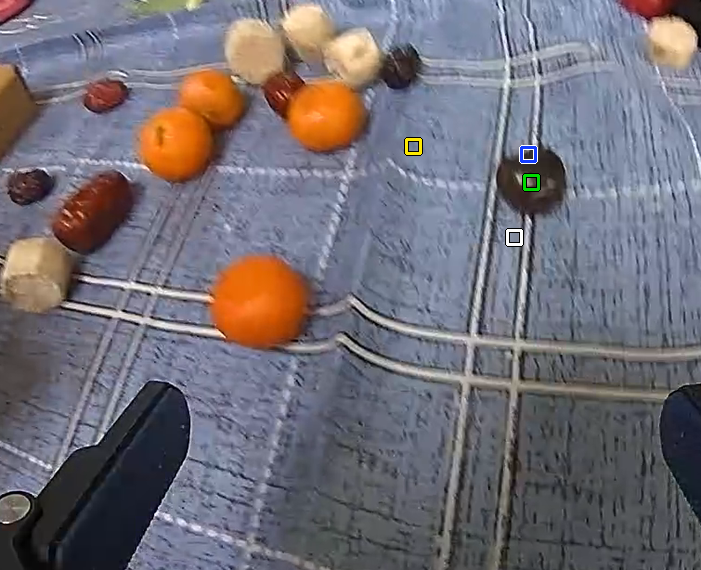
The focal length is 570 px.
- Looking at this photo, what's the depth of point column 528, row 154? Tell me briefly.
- 8.2 in.
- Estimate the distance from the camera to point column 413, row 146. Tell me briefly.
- 9.8 in, roughly.
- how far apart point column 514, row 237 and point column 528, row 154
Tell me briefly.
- About 1.3 in apart.
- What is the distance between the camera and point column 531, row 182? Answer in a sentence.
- It's roughly 8.0 in from the lens.
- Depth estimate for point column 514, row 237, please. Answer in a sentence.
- The camera is 8.3 in from point column 514, row 237.
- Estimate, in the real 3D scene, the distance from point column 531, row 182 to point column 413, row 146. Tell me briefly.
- About 2.5 in.
